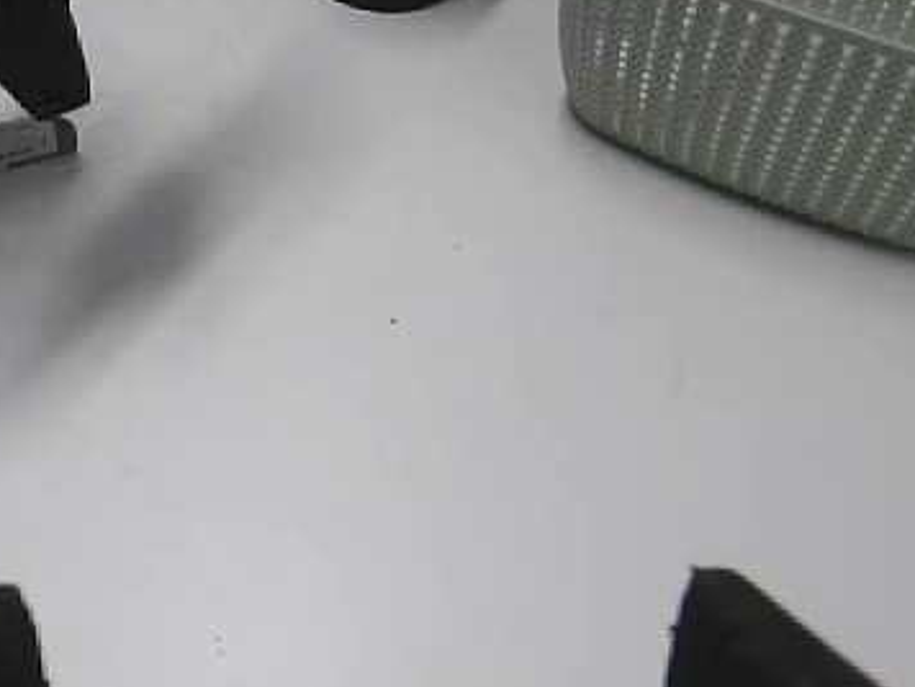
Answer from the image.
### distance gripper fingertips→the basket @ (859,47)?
37.2cm

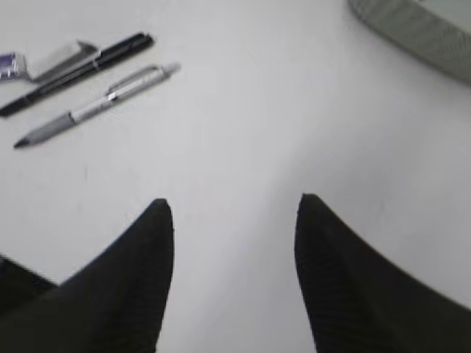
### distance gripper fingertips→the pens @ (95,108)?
23.1cm

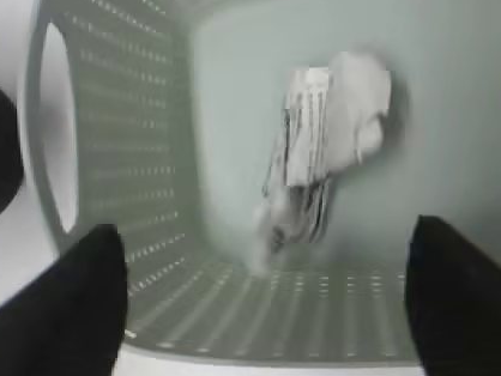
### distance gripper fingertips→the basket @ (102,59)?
11.9cm

